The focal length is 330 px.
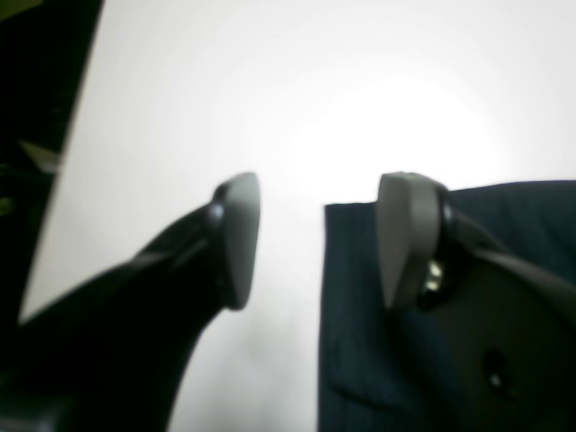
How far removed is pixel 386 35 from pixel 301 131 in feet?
0.269

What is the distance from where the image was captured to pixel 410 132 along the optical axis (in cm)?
18.2

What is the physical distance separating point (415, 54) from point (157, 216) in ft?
0.645

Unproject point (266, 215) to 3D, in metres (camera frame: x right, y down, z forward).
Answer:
(-0.013, 0.000, 0.202)

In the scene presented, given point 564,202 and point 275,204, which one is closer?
point 564,202

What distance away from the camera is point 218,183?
0.221 m

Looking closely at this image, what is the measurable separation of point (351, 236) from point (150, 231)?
0.136m

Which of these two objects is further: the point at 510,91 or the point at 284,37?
the point at 284,37

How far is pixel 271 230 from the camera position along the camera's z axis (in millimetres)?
198

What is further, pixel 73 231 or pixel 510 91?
pixel 73 231

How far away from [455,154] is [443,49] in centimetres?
6.8

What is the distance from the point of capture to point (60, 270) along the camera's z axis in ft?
0.823

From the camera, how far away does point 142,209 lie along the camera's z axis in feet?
0.782

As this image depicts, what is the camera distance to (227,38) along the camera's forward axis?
25.2cm

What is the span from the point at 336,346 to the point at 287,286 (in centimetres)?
4.2

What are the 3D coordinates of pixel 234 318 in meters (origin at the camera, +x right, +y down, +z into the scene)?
(-0.030, 0.059, 0.192)

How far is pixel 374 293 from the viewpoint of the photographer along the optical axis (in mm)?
169

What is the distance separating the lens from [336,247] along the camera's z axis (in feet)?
0.595

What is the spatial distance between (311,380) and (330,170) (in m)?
0.116

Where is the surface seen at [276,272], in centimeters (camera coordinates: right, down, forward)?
(-0.6, 3.3, 19.0)

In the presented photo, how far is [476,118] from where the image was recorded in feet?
0.559
